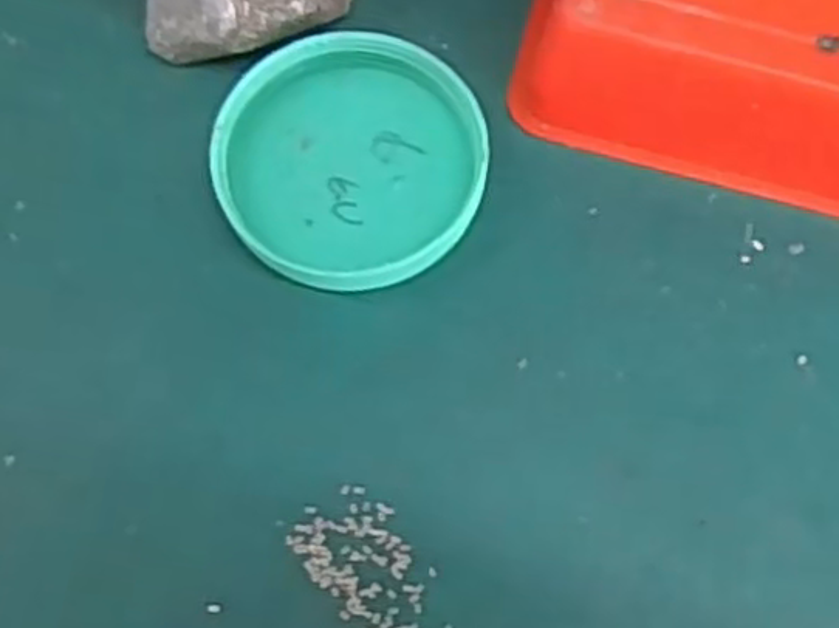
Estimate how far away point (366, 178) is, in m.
0.26
